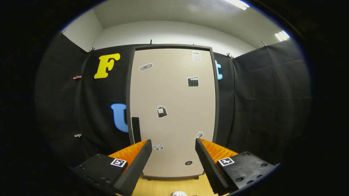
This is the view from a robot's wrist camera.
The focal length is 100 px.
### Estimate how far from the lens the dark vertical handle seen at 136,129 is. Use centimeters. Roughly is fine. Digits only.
37

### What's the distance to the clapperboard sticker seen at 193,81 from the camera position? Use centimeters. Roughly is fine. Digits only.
40

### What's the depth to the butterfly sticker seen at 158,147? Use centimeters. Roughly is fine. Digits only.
37

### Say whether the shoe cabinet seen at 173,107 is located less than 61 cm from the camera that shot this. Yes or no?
Yes.

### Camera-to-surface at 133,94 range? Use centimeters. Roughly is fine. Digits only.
38

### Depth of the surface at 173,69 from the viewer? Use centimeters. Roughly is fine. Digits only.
40

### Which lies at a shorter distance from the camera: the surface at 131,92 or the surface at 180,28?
surface at 131,92

